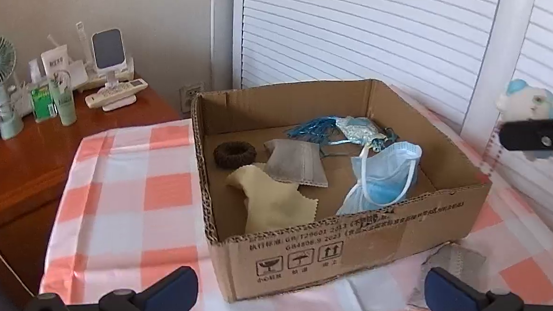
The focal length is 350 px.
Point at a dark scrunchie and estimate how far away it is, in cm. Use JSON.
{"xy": [233, 154], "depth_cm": 39.7}
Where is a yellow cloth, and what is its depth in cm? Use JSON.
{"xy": [277, 205], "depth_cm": 31.0}
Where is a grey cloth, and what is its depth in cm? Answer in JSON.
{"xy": [455, 258], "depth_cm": 30.2}
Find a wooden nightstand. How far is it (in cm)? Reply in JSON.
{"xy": [15, 179], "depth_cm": 42.7}
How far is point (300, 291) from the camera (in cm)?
28.9
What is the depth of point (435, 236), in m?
0.311
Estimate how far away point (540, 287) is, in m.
0.295
